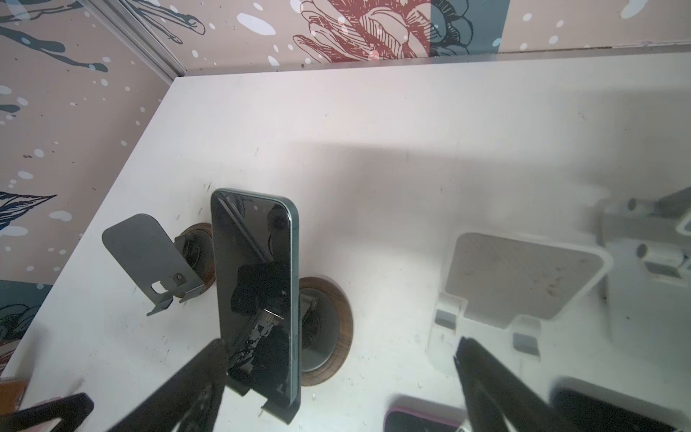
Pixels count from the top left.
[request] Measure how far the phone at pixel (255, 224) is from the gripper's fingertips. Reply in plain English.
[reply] The gap from the gripper tips to the phone at pixel (255, 224) is around 93 millimetres.
